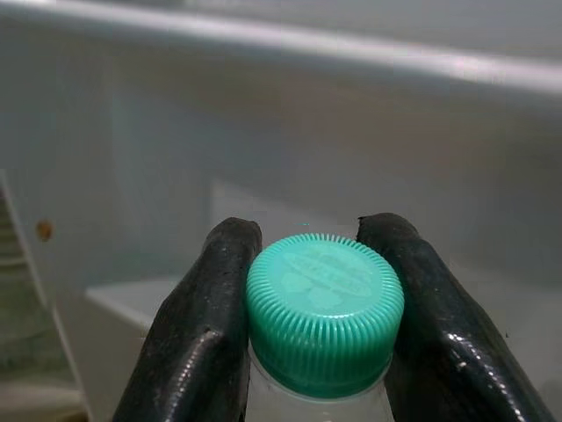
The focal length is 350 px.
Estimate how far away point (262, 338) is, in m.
0.063
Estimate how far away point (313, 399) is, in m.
0.063
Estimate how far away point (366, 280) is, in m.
0.067
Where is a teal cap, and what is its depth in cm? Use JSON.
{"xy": [324, 312], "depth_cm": 6.0}
